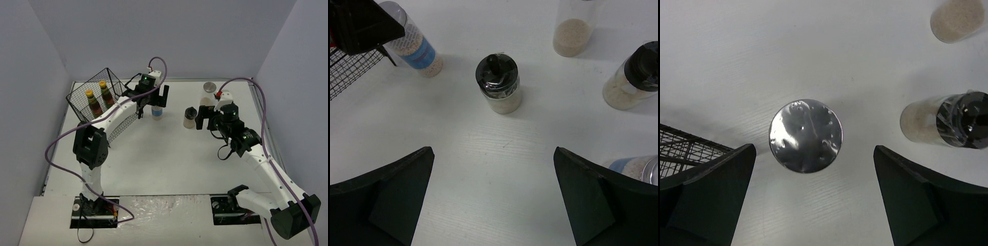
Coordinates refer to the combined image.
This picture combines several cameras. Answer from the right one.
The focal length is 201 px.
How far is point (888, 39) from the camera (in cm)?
30.7
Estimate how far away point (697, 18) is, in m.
0.28
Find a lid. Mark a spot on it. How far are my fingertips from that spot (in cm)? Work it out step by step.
Where the fingertips would meet: pixel (814, 148), depth ≈ 14.9 cm
Lid: pixel (805, 136), depth ≈ 14.7 cm
Ahead = object depth - fingertip depth = 14.7 - 14.9 = -0.2 cm
Right of the fingertips ≈ -0.6 cm
Down from the fingertips ≈ -1.0 cm
Straight-line distance = √(ahead² + right² + down²) = √((-0.2)² + (-0.6)² + (-1.0)²) = 1.2 cm
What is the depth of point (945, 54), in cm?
31.6
